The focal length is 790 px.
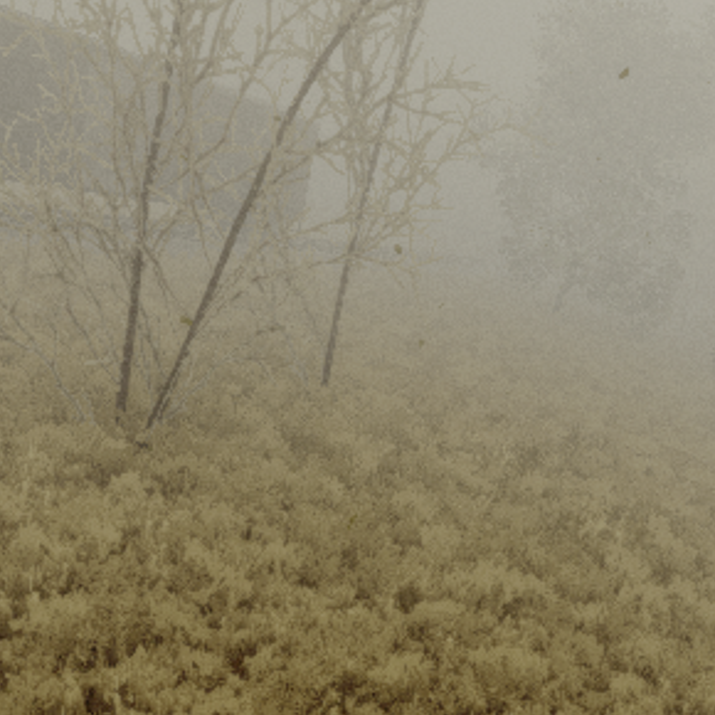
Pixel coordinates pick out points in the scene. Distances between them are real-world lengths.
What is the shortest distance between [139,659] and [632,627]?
199 inches

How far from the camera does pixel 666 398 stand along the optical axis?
2244 cm

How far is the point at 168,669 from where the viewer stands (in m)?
6.46

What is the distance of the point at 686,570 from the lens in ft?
32.6

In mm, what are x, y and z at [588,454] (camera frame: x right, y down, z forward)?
(4335, 1829, 14166)

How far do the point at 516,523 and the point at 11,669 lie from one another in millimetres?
5788

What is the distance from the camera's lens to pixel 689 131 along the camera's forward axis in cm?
3369

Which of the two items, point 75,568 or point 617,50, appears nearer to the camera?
point 75,568

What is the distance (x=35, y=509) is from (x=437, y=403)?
806 cm

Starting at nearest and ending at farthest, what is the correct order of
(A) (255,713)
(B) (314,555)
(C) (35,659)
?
(A) (255,713) < (C) (35,659) < (B) (314,555)

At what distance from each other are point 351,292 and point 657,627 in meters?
19.5

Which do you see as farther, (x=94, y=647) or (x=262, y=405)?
(x=262, y=405)

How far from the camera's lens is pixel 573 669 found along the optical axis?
22.7 feet

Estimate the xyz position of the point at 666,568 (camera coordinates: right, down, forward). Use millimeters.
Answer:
(4348, 2948, 10226)

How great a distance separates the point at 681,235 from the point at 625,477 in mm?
23939

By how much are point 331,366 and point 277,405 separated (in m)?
3.34

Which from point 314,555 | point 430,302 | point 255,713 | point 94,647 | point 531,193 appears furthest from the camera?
point 531,193

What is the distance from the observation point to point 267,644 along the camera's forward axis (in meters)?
7.06

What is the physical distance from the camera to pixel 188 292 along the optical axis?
66.7 feet

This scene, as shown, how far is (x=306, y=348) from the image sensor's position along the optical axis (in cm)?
1756

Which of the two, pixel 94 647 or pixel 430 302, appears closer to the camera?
pixel 94 647
